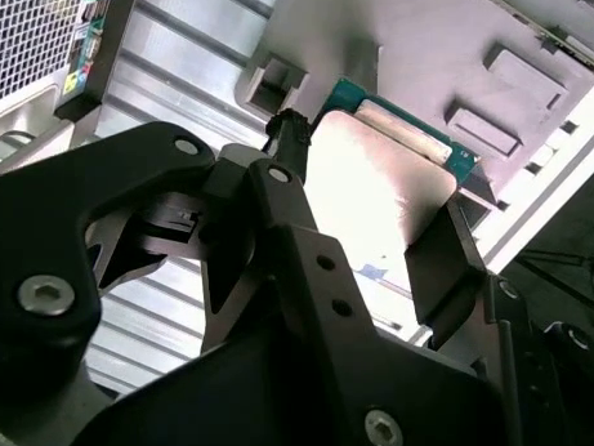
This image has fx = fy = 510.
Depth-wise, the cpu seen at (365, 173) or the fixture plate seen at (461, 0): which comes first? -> The cpu.
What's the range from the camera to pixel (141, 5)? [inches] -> Approx. 14.3 in.
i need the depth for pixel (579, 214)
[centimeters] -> Approx. 130.7 cm.
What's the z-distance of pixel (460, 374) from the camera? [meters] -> Approx. 0.089 m.
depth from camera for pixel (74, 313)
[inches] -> Approx. 2.6 in.
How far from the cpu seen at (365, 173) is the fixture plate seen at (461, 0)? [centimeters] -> Approx. 24.1 cm.
